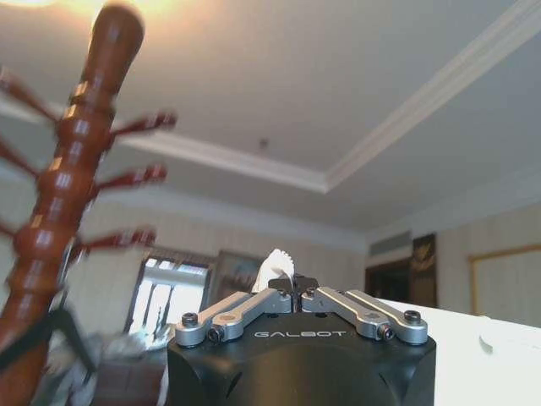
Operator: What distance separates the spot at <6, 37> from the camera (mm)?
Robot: ~1911 mm
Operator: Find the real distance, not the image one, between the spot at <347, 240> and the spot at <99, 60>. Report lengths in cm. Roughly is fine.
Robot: ~391 cm
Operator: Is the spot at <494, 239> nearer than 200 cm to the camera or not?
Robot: no
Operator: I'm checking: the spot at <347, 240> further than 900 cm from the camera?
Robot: no
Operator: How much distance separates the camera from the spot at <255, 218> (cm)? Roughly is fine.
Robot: ~390 cm
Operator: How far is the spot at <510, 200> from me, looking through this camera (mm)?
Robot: ~2466 mm
